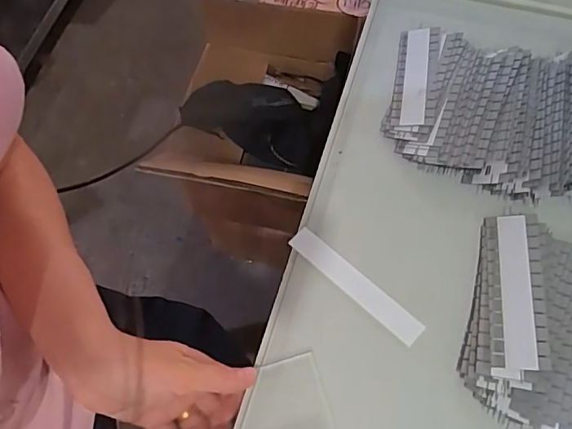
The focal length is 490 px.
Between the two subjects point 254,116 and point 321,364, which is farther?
point 254,116

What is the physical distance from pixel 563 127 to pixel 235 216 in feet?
2.241

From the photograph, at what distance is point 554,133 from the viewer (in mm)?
422

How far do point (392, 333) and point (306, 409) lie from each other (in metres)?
0.086

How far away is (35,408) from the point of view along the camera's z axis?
1.252 ft

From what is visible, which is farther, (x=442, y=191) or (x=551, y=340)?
(x=442, y=191)

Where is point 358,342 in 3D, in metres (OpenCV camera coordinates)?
(0.056, 0.099, 0.379)

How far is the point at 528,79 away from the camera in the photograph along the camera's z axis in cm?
45.3

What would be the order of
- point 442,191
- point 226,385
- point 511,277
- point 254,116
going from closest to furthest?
point 226,385 → point 511,277 → point 442,191 → point 254,116

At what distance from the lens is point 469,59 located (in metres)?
0.475

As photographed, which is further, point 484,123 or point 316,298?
point 484,123

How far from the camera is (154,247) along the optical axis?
132.8cm

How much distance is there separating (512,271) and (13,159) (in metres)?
0.397

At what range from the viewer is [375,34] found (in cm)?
51.1

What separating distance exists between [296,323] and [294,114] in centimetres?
47.0

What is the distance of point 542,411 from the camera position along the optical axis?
33.8 cm

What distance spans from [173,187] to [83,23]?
0.732m

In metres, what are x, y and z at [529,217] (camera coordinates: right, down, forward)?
(0.199, 0.002, 0.400)

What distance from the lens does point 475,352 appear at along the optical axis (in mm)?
360

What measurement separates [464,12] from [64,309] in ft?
1.580

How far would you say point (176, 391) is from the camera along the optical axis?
0.327 m

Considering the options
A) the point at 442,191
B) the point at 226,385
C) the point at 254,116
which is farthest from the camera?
the point at 254,116

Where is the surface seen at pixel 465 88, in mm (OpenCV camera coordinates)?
(168, -118, 459)
